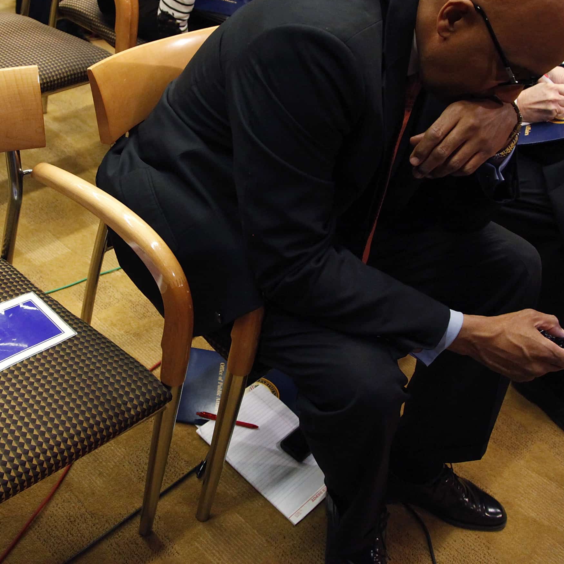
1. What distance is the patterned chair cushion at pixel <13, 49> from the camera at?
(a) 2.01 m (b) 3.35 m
a
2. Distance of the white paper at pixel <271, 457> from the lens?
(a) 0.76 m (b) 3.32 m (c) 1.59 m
c
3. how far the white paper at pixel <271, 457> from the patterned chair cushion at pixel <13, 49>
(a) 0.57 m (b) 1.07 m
b
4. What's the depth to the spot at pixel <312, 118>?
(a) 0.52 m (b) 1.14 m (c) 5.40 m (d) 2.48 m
b
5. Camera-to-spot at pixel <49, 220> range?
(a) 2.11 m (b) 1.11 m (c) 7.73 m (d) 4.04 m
a
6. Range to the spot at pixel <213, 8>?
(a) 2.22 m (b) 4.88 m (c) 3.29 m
a
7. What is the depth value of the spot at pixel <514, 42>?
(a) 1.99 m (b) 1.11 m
b
